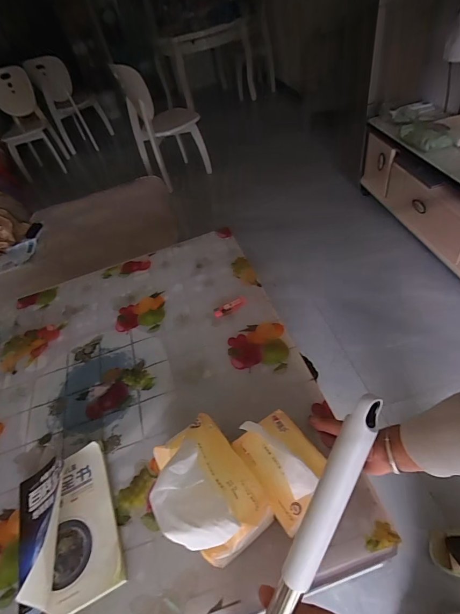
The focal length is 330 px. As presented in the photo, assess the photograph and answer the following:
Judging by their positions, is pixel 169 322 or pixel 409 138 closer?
pixel 169 322

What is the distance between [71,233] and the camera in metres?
1.61

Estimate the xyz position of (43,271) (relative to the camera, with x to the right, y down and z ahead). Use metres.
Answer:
(-0.833, -0.158, 1.463)

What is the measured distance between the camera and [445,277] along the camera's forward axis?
1515 millimetres

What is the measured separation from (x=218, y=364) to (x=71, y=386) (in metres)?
0.31

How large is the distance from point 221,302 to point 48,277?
1.06 m

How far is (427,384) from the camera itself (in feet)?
4.21

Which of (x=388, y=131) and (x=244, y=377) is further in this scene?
(x=388, y=131)

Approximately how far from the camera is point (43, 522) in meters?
0.49

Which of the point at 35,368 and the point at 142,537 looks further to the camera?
the point at 35,368

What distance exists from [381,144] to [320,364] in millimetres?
1260

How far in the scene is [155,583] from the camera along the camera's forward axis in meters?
0.44

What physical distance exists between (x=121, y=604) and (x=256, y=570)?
181mm

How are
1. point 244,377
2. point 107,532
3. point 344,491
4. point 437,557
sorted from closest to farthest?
point 344,491
point 107,532
point 244,377
point 437,557

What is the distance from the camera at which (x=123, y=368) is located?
68.8 cm

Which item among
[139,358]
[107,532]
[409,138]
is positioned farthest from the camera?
[409,138]

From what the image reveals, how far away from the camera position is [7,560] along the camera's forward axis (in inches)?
19.29

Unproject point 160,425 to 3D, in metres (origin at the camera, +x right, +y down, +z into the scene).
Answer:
(-0.124, 0.212, 0.587)

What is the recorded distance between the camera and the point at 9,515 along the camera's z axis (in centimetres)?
53.2

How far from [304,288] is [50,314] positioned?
1.28 metres

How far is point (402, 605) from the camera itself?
0.88 m

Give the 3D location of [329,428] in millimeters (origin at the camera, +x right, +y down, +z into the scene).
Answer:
(155, 191, 513)

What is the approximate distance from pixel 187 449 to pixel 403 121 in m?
1.92
